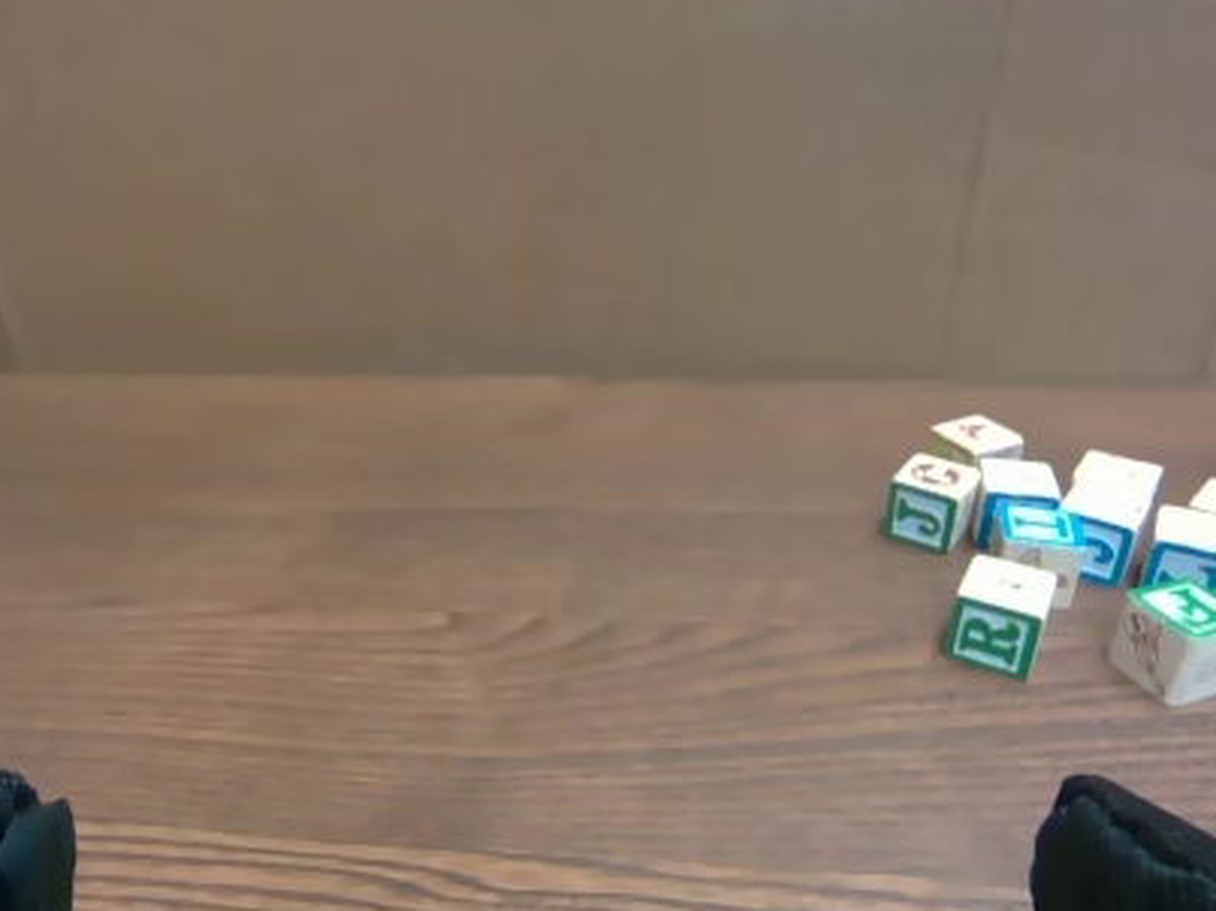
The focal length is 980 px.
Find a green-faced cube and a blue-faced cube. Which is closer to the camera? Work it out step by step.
Green-faced cube: pixel (1187, 631), depth ≈ 33.0 cm
Blue-faced cube: pixel (1039, 535), depth ≈ 38.3 cm
Compare the depths: 33.0 < 38.3
Answer: green-faced cube
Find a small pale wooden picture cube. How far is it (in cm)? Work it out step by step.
Location: (930, 493)
Endpoints: (918, 543), (942, 459)
Apparent size = √((942 - 918)² + (543 - 459)²) = 87 px
Physical size ≈ 3.9 cm
Depth = focal length × physical size / apparent size = 980 × 3.9 / 87 = 43.9 cm
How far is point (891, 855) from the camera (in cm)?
29.4
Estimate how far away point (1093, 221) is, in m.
0.538
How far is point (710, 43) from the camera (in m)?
0.520
